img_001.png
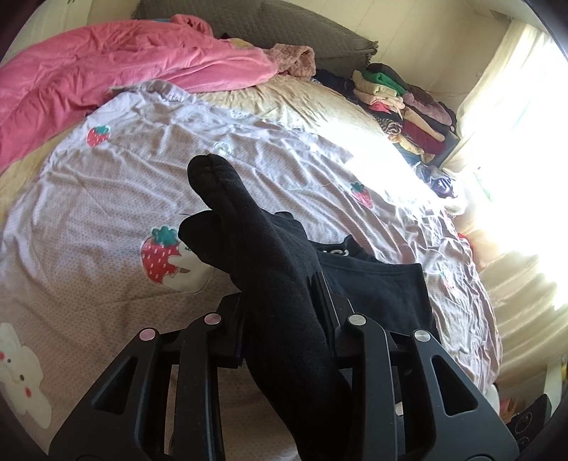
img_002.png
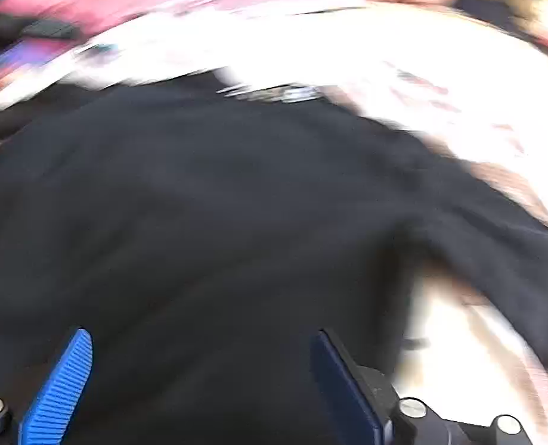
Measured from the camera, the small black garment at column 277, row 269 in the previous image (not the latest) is 95 mm away.
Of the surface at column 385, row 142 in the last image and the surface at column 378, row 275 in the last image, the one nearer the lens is the surface at column 378, row 275 in the last image.
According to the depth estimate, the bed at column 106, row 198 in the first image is 227 mm from the camera.
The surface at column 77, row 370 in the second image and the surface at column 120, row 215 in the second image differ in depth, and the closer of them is the surface at column 77, row 370 in the second image.
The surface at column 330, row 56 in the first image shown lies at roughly 1422 mm from the camera.
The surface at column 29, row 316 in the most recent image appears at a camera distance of 179 mm.
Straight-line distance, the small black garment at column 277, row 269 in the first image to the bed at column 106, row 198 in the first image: 280 mm.
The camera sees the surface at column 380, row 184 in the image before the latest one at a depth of 554 mm.
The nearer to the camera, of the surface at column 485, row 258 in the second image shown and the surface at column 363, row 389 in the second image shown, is the surface at column 363, row 389 in the second image shown.
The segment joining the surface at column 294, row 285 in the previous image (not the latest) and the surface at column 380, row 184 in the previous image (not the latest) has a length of 549 mm.
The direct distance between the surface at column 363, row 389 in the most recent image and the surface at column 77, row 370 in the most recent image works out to 77 mm.
